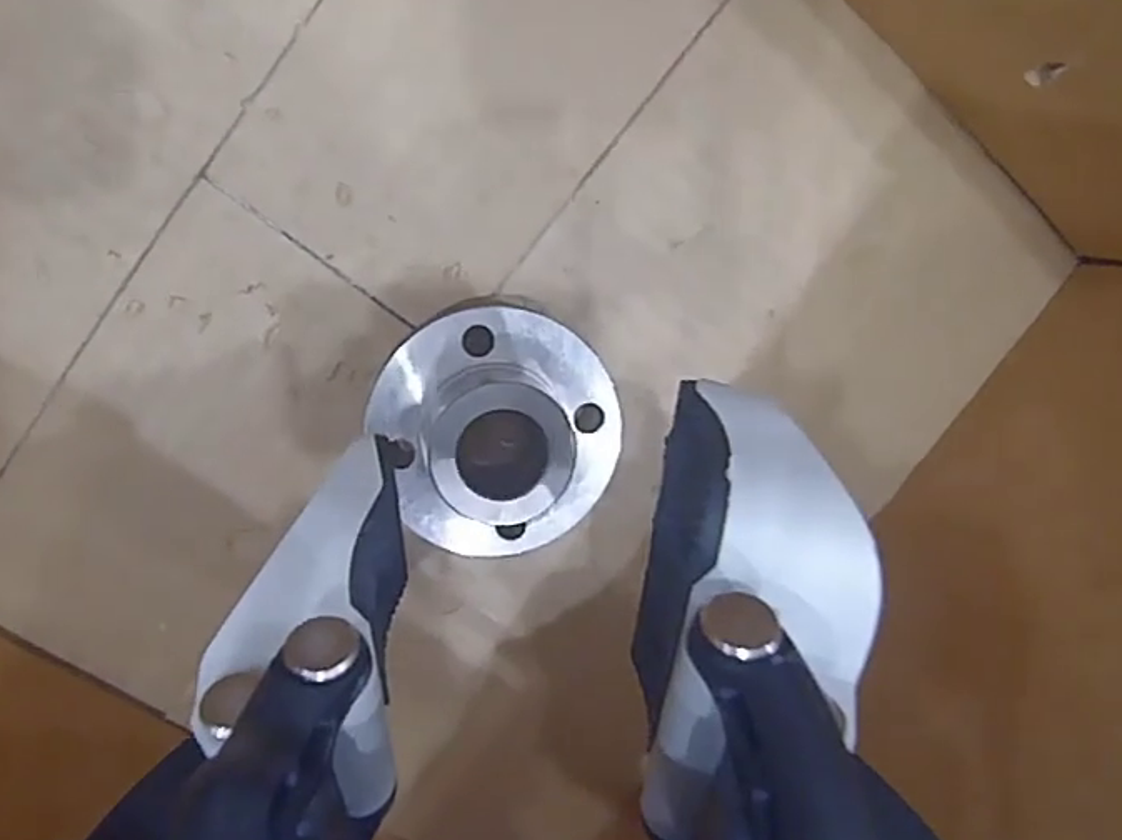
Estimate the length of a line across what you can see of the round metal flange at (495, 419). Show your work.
Actual span ≈ 5.5 cm
Endpoints: (450, 310), (546, 544)
Apparent span = √((546 - 450)² + (544 - 310)²) = 253 px
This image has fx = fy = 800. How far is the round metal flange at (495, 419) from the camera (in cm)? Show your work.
Depth = focal length · actual span / apparent span = 800 · 5.5 / 253 = 17.4 cm
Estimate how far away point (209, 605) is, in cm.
18.0
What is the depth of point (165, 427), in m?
0.167
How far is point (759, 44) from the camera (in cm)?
16.6
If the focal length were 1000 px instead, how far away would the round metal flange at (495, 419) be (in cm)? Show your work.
Depth = focal length · actual span / apparent span = 1000 · 5.5 / 253 = 21.7 cm
